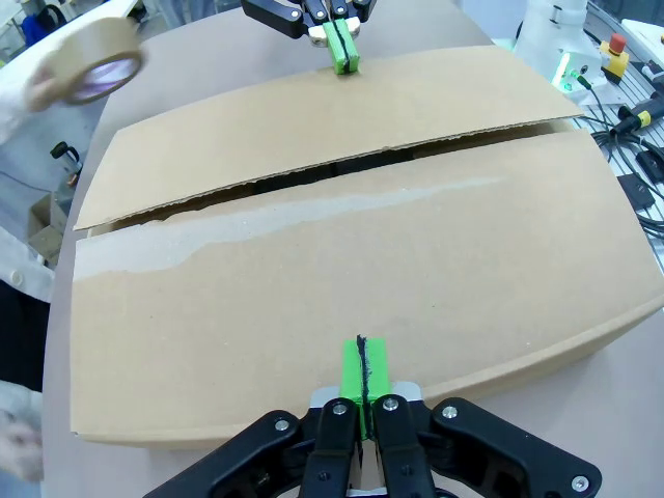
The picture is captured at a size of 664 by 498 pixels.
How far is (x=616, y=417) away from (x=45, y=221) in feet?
6.791

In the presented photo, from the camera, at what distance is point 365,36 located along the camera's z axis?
46.8 centimetres

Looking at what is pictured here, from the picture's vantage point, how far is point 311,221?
19.3cm

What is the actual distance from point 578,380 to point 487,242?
0.516 ft

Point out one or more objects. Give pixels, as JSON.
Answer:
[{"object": "brown tape roll", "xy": [88, 64]}]

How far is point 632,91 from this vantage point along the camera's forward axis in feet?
1.866

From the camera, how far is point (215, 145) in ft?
0.751

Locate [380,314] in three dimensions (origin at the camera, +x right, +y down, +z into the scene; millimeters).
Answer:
(23, 28, 169)

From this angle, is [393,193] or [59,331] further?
[59,331]

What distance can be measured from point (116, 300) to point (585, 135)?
0.306 m

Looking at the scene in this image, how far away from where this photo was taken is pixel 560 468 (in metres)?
0.067

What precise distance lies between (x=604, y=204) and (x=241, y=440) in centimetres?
21.9

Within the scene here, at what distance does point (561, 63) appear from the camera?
520mm

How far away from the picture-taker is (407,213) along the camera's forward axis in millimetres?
190

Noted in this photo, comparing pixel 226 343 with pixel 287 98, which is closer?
pixel 226 343

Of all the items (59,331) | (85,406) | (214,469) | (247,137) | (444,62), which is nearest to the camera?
(214,469)

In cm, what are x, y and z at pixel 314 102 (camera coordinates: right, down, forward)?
(-1.1, -10.3, 24.2)

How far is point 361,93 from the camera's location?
240 mm
